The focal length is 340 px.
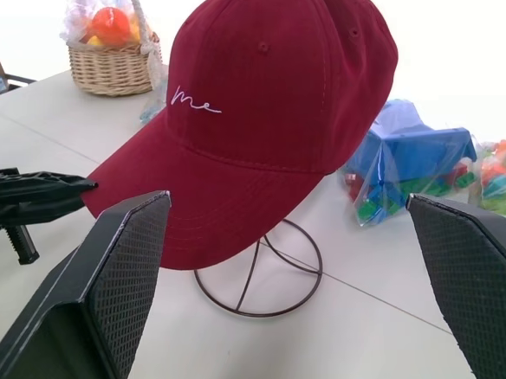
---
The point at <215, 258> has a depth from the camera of 21.4cm.
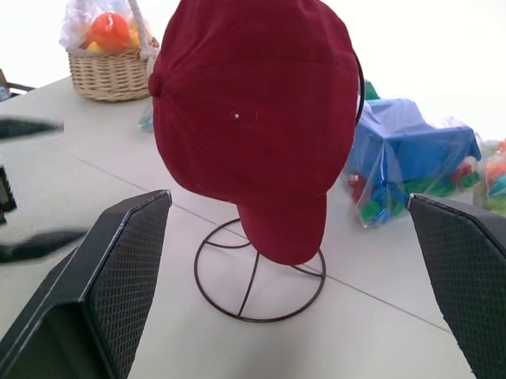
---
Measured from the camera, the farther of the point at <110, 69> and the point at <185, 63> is the point at <110, 69>.
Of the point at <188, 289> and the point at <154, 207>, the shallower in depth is the point at <154, 207>.
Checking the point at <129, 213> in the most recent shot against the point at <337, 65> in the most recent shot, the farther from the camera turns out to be the point at <337, 65> in the most recent shot.
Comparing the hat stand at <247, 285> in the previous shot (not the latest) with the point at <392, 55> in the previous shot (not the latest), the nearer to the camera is the point at <392, 55> in the previous shot (not the latest).
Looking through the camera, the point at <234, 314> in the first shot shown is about 36.5cm away.
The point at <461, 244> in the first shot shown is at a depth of 8.0cm.
